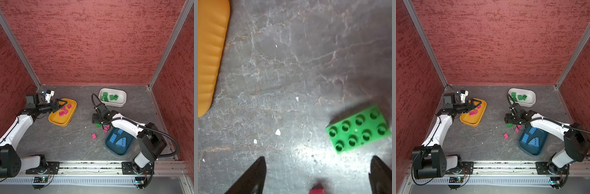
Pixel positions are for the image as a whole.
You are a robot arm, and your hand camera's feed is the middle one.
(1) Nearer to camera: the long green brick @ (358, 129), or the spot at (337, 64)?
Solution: long green brick @ (358, 129)
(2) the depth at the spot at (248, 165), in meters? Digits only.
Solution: 0.253
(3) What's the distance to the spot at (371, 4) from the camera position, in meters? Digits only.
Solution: 0.138
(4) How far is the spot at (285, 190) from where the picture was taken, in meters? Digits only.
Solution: 0.220
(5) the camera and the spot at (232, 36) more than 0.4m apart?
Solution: No.
